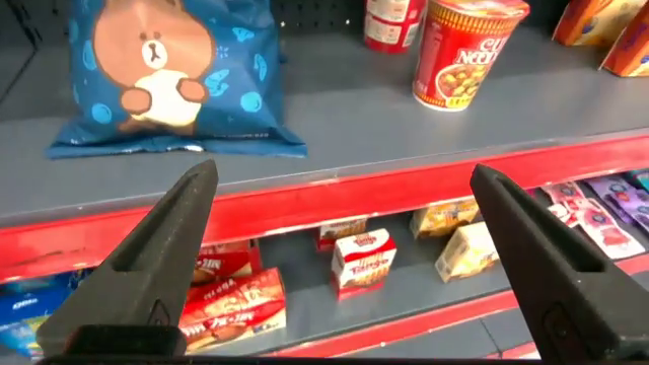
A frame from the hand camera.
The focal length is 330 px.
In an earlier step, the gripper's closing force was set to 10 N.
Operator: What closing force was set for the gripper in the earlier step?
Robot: 10 N
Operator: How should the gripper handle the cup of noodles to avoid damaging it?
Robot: Grip its sides gently, keeping it upright.
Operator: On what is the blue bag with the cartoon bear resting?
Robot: The blue bag is resting on the upper grey shelf.
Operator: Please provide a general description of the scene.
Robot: The photo shows grey store shelves with red front edges, stocked with packaged goods such as bags, cups and small boxes. Two dark gripper fingers extend into view from the lower part of the image.
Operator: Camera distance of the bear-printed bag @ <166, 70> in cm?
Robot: 25.0 cm
